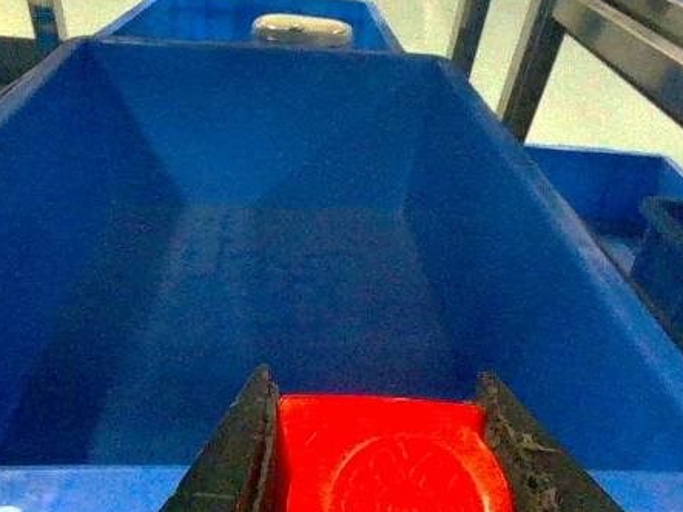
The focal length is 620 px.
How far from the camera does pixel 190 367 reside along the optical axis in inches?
18.20

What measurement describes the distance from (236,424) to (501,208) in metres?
0.36

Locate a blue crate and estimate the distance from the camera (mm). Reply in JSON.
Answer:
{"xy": [150, 488], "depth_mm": 177}

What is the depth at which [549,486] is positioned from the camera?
0.07m

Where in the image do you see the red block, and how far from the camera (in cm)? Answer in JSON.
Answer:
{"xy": [395, 498], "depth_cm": 7.2}

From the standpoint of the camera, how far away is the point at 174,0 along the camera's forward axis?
907mm

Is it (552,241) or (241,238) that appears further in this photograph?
(241,238)

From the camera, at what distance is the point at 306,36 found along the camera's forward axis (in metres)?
0.80

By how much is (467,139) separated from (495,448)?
1.425 ft

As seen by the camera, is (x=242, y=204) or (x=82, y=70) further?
(x=242, y=204)

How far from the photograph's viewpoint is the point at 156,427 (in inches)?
16.23

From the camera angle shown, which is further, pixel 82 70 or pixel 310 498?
pixel 82 70

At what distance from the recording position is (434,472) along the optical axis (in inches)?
2.95

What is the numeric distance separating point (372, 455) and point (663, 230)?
2.572 feet

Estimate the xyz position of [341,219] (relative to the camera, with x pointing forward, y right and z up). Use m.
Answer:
(0.651, 0.000, 0.038)

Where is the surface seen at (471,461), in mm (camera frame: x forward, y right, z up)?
(76, 16, -25)

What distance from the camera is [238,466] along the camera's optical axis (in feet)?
0.23

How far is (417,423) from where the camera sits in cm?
8.2

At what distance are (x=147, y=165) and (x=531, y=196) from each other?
401 mm
